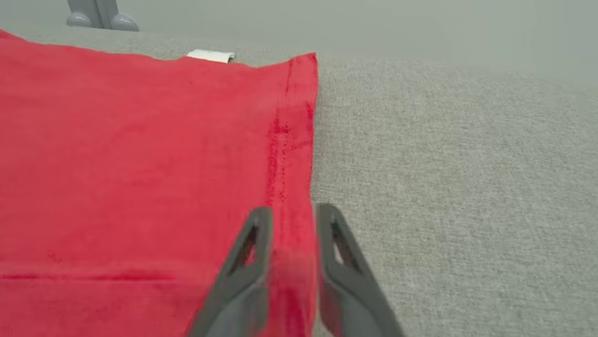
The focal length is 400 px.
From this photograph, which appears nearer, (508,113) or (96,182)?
(96,182)

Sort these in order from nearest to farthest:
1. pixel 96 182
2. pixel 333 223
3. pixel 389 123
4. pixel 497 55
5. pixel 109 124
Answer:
pixel 333 223, pixel 96 182, pixel 109 124, pixel 389 123, pixel 497 55

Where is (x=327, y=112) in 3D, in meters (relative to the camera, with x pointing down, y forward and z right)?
(-0.031, 0.225, 0.016)

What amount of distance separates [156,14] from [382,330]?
0.631m

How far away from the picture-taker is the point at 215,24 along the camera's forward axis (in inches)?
23.68

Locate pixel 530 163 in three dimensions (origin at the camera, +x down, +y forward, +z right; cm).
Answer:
(-0.2, 21.2, 12.0)

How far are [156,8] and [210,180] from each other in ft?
1.709

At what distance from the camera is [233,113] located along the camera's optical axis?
7.83 inches

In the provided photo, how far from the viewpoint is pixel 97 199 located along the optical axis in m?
0.147

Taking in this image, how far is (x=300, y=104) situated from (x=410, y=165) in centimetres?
6.2

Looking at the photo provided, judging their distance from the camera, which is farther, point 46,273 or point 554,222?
point 554,222

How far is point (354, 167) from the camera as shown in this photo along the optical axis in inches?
7.50

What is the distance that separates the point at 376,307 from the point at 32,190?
14.0 cm

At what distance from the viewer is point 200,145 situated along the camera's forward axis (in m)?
0.178

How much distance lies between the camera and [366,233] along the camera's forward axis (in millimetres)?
162

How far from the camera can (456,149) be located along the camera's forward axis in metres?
0.214

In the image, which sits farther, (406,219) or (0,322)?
(406,219)

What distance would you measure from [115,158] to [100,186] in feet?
0.056

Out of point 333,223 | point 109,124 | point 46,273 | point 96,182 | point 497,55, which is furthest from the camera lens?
point 497,55

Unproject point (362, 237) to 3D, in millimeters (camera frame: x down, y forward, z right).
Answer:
(28, 159, 26)

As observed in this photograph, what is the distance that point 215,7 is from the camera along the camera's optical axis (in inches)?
23.02

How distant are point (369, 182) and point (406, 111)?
0.074 meters

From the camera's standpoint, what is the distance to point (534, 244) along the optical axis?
0.170 meters
